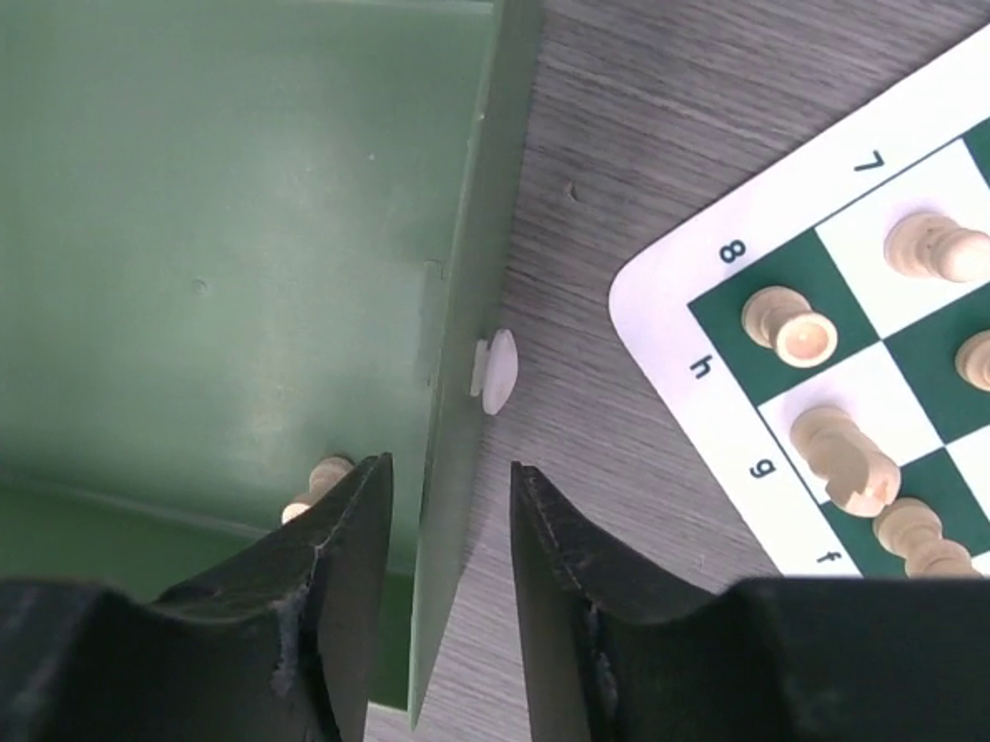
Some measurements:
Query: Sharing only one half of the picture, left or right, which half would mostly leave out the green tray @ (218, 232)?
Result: Right
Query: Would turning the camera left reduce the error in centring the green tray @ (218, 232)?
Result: Yes
